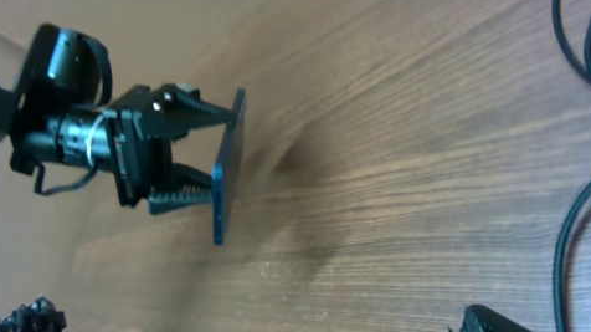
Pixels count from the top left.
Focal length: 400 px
Which of these two is further from the camera: the surface at 424,235, the surface at 40,16?
[A] the surface at 40,16 [B] the surface at 424,235
Answer:
[A]
Looking at this photo, what's the depth of the surface at 265,122?
[A] 96.8 centimeters [B] 54.2 centimeters [C] 17.0 centimeters [D] 30.3 centimeters
Answer:
[B]
which one is more distant the surface at 93,131 or the surface at 281,295
[A] the surface at 93,131 [B] the surface at 281,295
Answer:
[B]
How far from the camera would you say the surface at 232,241 is?
[A] 82.3 centimeters [B] 48.3 centimeters [C] 28.4 centimeters [D] 140.0 centimeters
Answer:
[B]
How far is the surface at 345,291 from me, looking through this camera?
[A] 72.4 centimeters [B] 34.4 centimeters [C] 152.4 centimeters
Answer:
[B]
